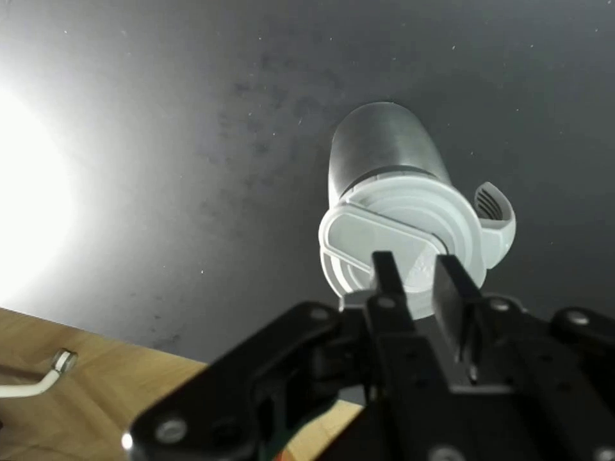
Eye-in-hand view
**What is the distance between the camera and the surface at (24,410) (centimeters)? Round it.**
About 176 cm

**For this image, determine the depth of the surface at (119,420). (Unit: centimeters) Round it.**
About 175 cm

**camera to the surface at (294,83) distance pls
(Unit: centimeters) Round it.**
About 45 cm

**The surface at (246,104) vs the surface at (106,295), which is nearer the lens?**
The surface at (246,104)

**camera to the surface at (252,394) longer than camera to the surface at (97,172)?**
Nope

